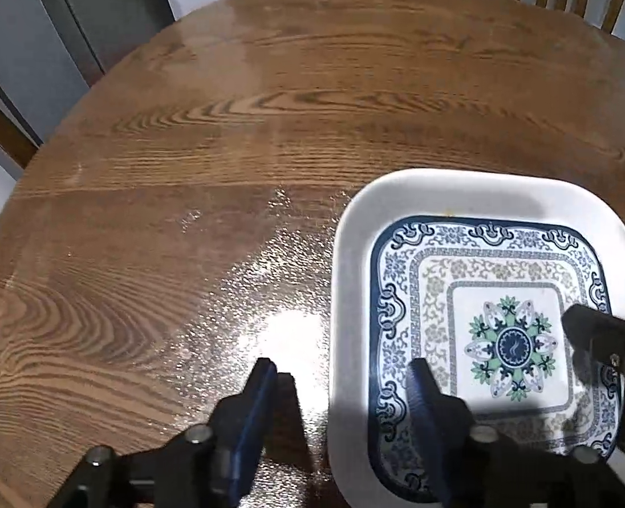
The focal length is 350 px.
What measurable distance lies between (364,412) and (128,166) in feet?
0.662

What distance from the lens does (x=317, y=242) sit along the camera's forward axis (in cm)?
15.9

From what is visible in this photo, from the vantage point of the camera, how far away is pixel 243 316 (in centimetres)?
14.8

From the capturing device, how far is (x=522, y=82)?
0.672 ft

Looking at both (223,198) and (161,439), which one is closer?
(161,439)

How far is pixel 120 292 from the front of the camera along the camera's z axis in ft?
0.530

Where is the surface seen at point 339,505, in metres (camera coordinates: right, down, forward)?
(0.008, 0.094, 0.107)

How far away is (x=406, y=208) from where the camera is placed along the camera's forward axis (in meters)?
0.151

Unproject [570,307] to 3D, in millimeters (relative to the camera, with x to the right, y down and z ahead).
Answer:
(111, 21, 120)

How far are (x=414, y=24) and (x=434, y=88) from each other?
4.07 inches

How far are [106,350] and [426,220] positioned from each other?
0.547 ft

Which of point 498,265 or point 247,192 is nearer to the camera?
point 498,265

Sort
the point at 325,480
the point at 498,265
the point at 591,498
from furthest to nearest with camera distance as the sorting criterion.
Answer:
the point at 498,265, the point at 325,480, the point at 591,498

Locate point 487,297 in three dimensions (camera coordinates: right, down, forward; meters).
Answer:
(0.074, 0.018, 0.134)

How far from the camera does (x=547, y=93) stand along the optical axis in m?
0.199

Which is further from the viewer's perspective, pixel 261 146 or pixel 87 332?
pixel 261 146

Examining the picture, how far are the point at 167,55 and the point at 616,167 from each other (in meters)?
0.376

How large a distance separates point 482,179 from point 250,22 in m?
0.268

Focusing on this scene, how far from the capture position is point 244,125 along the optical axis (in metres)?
0.203

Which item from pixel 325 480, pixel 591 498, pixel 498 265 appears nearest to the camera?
pixel 591 498

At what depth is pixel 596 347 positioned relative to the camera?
0.097 metres

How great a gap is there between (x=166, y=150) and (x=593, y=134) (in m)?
0.290

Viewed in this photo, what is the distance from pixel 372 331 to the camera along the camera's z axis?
0.133m
